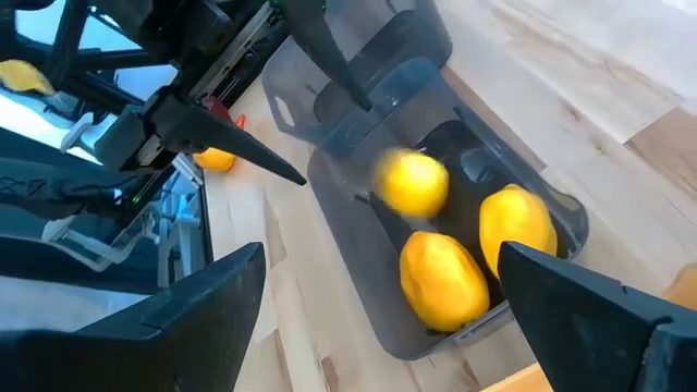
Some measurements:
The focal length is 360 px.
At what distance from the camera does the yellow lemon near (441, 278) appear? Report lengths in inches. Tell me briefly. Estimated at 9.3 in.
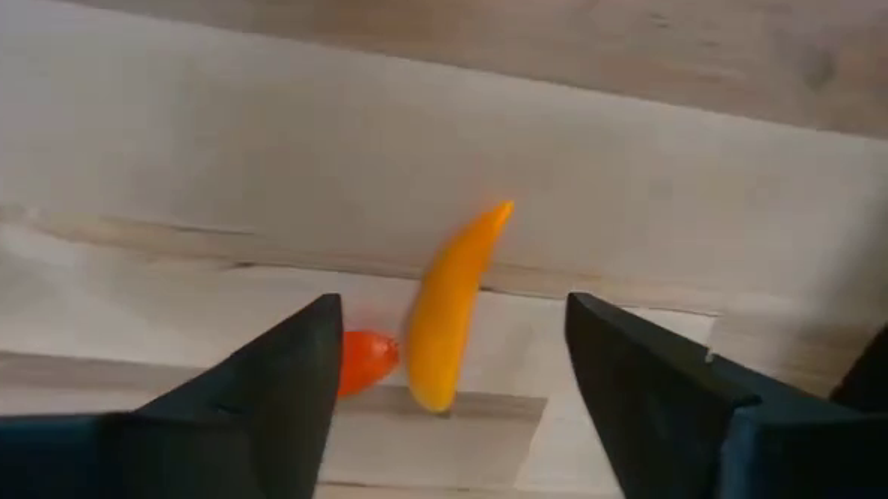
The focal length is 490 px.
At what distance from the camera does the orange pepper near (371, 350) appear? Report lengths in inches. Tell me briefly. Estimated at 4.9 in.
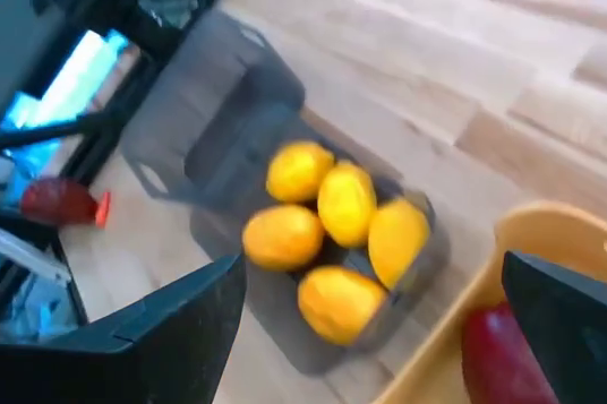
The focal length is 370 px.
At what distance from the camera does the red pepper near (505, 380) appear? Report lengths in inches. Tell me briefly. Estimated at 7.7 in.
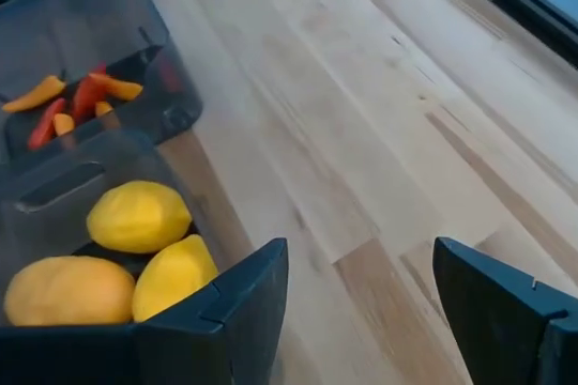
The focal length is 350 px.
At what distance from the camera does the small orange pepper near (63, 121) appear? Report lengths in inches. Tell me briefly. Estimated at 12.4 in.
